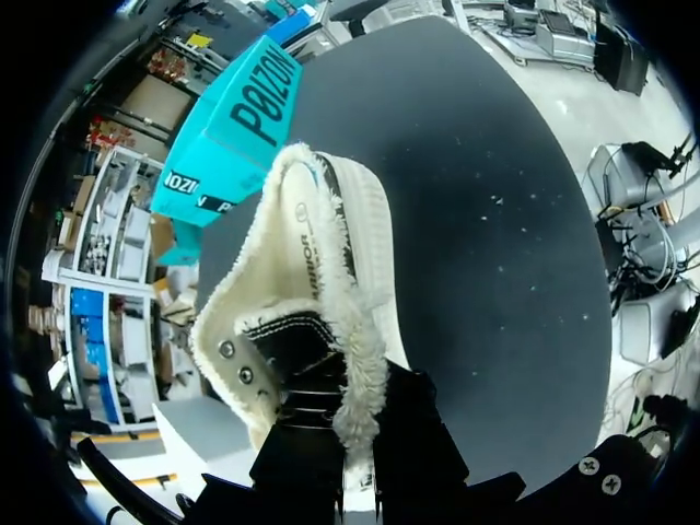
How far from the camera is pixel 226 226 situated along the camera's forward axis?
400 millimetres

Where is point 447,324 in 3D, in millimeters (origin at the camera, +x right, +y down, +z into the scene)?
(78, 48, 193)

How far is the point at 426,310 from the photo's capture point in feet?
0.670

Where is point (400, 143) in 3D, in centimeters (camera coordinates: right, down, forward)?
(4.9, -15.3, 24.5)

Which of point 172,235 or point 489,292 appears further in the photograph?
point 172,235

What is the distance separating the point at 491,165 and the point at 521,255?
9.7cm

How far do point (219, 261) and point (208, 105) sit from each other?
0.500 metres

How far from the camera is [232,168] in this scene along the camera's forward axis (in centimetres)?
28.9

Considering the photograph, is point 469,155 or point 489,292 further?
point 469,155

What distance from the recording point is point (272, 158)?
32.0 cm

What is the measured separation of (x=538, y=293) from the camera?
0.157 metres

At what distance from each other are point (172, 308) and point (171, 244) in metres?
0.484

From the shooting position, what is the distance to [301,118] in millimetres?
353

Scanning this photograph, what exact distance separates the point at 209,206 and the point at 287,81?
31.6 cm

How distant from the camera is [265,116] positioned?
30.1 cm

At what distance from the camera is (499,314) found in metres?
0.172

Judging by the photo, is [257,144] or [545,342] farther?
[257,144]

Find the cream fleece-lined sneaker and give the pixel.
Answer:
(327, 264)
